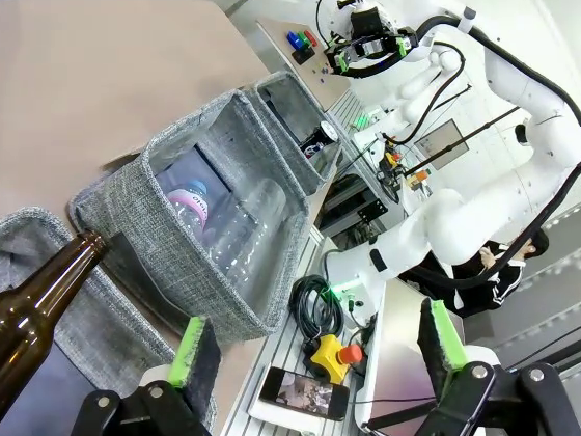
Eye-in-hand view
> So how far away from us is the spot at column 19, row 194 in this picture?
About 11.5 inches
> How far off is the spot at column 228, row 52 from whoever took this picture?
About 32.8 inches
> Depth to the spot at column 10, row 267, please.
About 9.8 inches
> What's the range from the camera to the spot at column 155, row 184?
About 11.4 inches
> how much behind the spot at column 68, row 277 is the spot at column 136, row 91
About 11.1 inches
